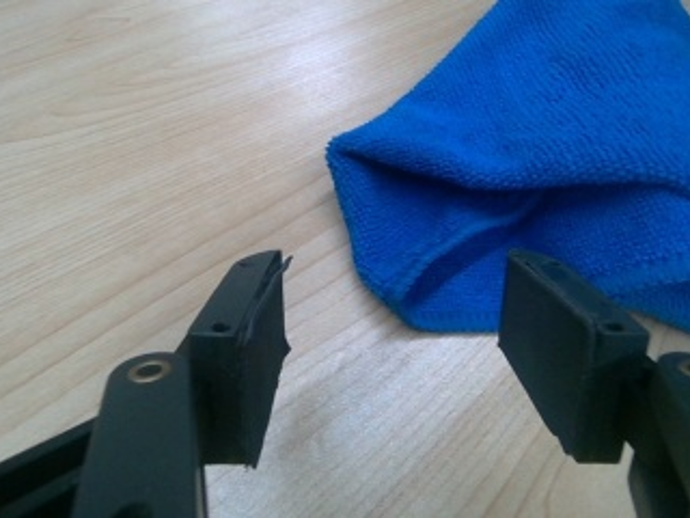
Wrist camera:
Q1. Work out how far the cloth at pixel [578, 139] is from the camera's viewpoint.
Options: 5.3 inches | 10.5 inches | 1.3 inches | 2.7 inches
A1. 5.3 inches

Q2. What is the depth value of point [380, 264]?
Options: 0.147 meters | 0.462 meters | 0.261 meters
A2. 0.147 meters

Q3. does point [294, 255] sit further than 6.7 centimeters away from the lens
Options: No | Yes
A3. Yes

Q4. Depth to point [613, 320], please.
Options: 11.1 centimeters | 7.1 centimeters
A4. 7.1 centimeters

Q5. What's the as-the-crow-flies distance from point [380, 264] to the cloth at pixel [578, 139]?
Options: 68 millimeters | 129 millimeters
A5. 68 millimeters

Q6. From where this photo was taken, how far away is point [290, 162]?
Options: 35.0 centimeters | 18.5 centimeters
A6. 18.5 centimeters

